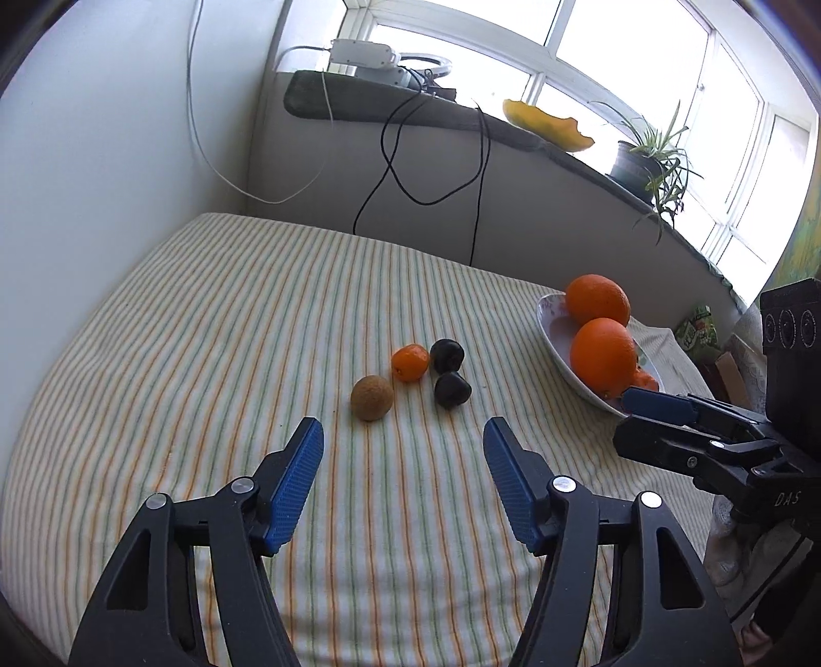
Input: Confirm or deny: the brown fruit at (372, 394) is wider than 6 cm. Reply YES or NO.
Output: NO
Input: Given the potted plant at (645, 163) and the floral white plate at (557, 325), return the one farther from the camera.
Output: the potted plant
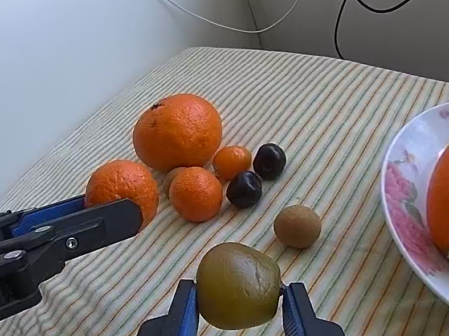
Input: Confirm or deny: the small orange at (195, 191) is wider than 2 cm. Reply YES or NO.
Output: YES
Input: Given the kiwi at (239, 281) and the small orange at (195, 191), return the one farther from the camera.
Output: the small orange
